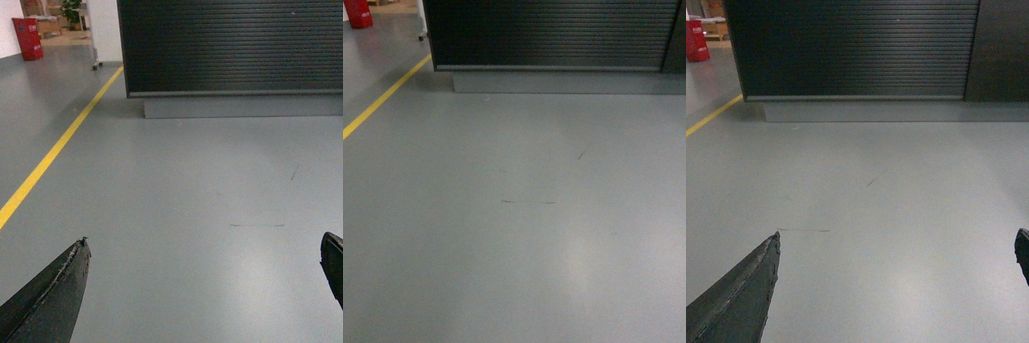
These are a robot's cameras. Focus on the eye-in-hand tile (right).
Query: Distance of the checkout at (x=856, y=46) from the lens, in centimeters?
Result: 160.3 centimeters
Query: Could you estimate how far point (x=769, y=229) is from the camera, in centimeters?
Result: 99.2 centimeters
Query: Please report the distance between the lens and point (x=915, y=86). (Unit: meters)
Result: 1.681 meters
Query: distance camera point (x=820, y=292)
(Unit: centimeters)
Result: 76.8 centimeters
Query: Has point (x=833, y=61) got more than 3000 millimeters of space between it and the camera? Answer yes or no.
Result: no
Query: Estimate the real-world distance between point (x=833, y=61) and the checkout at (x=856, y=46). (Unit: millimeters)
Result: 155 millimeters
